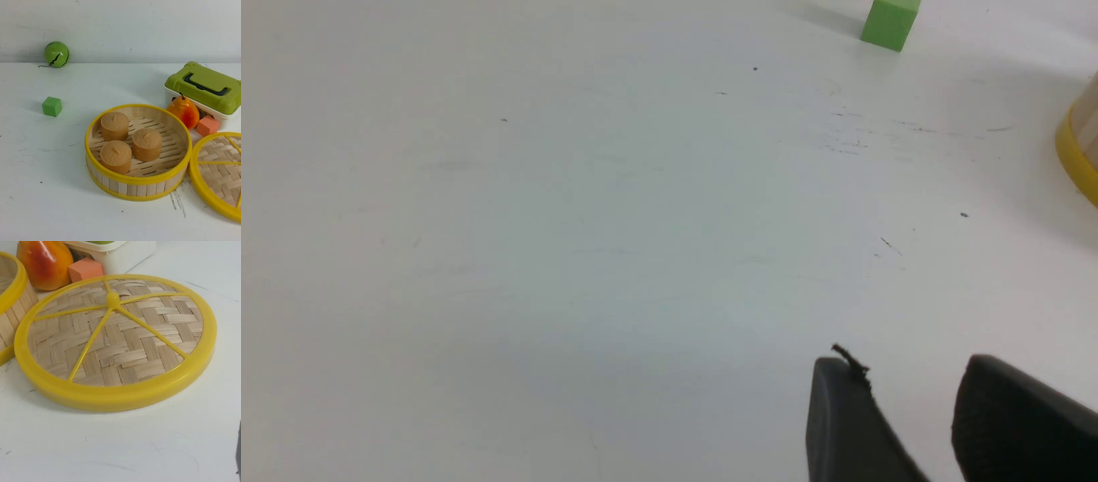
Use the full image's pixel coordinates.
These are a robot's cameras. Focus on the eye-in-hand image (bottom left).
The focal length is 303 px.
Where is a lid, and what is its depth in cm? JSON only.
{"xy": [116, 341], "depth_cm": 29.8}
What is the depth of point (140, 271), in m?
0.471
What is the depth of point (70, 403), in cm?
28.3
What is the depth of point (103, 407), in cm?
27.5
